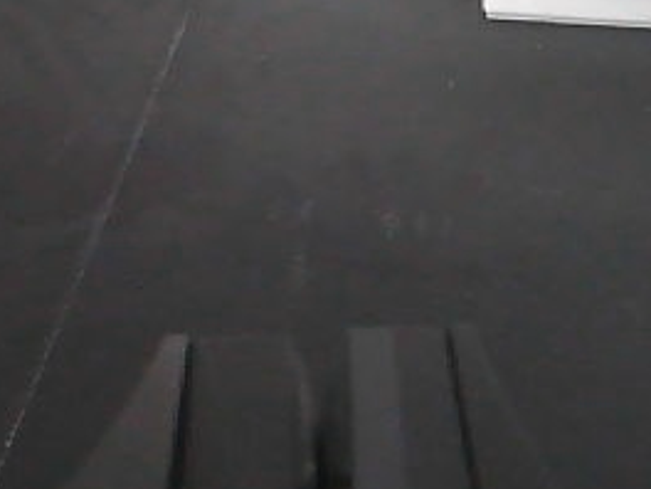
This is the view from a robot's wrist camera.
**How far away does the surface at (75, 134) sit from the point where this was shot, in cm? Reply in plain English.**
The surface at (75, 134) lies at roughly 46.4 cm from the camera.

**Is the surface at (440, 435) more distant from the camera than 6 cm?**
Yes

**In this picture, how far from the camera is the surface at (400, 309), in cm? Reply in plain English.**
The range from the camera to the surface at (400, 309) is 38.7 cm.

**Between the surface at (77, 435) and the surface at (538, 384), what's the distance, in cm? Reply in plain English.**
Between the surface at (77, 435) and the surface at (538, 384), the distance is 13.2 cm.

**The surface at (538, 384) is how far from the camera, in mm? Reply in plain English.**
Measured from the camera, the surface at (538, 384) is 362 mm away.

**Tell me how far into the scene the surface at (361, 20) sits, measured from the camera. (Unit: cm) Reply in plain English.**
From the lens, the surface at (361, 20) is about 55.1 cm away.

